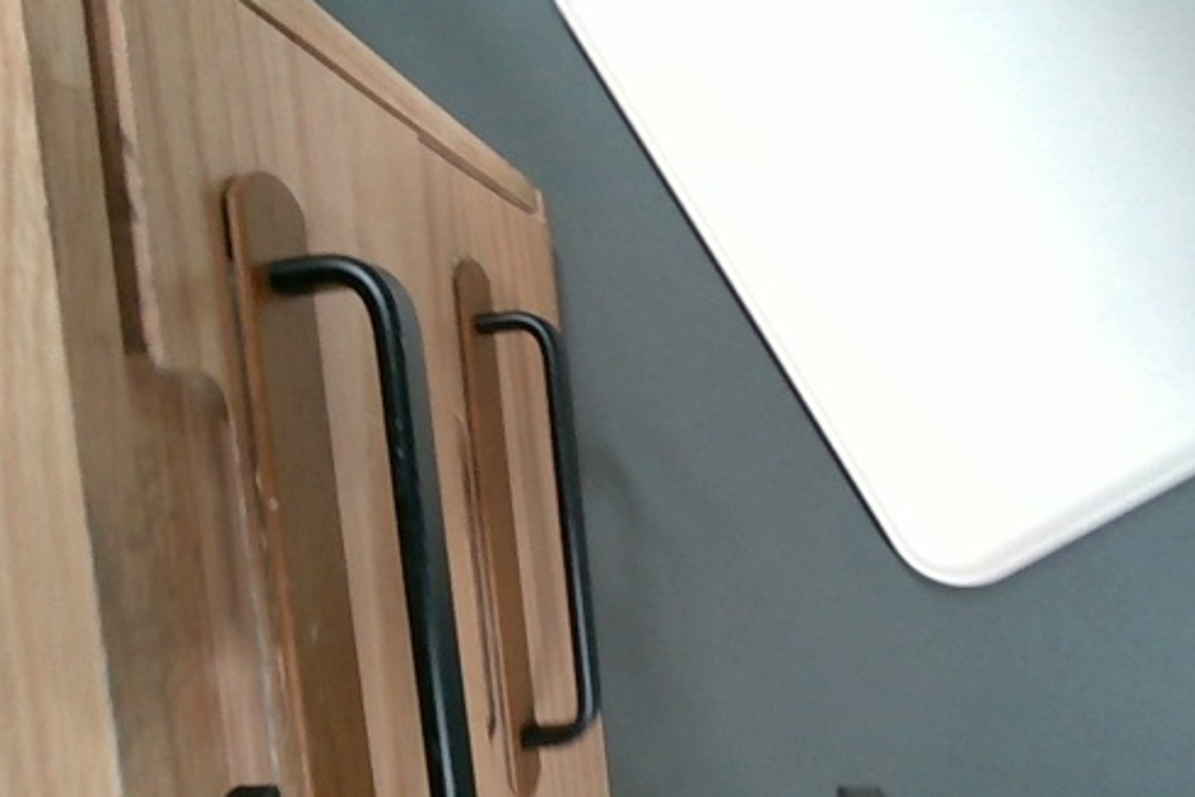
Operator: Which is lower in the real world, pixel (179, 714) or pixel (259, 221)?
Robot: Pixel (259, 221)
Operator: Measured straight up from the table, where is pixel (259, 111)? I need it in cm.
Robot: Roughly 26.2 cm
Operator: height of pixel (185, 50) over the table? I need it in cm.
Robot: Roughly 28.8 cm
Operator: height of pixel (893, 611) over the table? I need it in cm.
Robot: Roughly 0.0 cm
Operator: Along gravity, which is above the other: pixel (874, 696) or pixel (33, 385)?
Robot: Pixel (33, 385)
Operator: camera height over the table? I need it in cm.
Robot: Roughly 46.5 cm
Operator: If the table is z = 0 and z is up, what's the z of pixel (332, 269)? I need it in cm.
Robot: Roughly 26.6 cm
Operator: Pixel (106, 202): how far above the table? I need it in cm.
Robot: Roughly 31.4 cm
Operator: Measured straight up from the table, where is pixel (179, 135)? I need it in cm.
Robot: Roughly 29.4 cm
